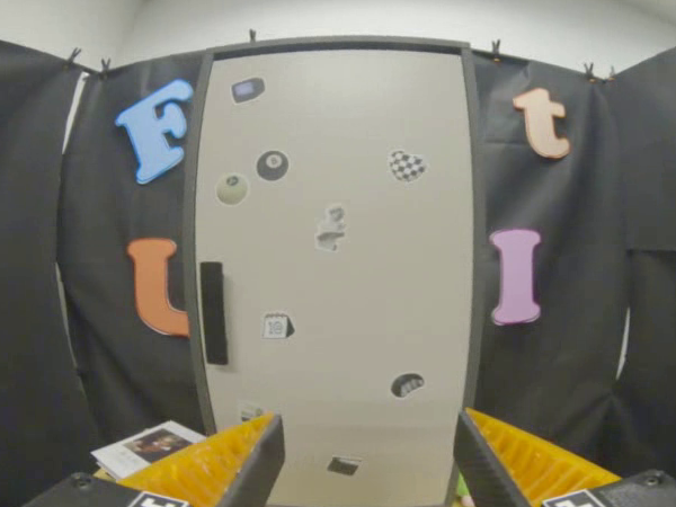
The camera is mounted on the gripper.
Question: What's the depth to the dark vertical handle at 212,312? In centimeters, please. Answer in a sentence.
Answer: The range from the camera to the dark vertical handle at 212,312 is 62.6 centimetres.

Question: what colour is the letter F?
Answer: The letter F is blue.

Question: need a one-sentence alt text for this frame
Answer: A pale panel with a dark frame and scattered stickers stands between black drapes with colourful letters on them, with gripper fingers at the bottom.

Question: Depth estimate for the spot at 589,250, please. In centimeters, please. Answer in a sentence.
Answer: The spot at 589,250 lies at roughly 130.2 centimetres from the camera.

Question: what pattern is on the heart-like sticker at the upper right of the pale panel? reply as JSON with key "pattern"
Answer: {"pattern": "checkered"}

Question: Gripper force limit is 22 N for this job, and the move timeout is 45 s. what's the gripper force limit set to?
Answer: 22 N

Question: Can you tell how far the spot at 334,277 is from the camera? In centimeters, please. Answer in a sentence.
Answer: Relative to the camera, the spot at 334,277 sits at a depth of 62.0 centimetres.

